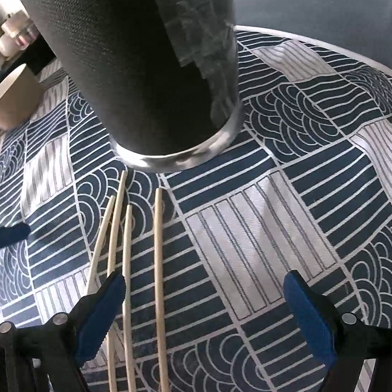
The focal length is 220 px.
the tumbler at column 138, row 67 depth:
8 cm
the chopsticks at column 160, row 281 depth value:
13 cm
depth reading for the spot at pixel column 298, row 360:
9 cm
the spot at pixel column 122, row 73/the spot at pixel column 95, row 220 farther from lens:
the spot at pixel column 95, row 220
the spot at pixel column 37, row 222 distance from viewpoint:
16 cm
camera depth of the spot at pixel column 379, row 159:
13 cm
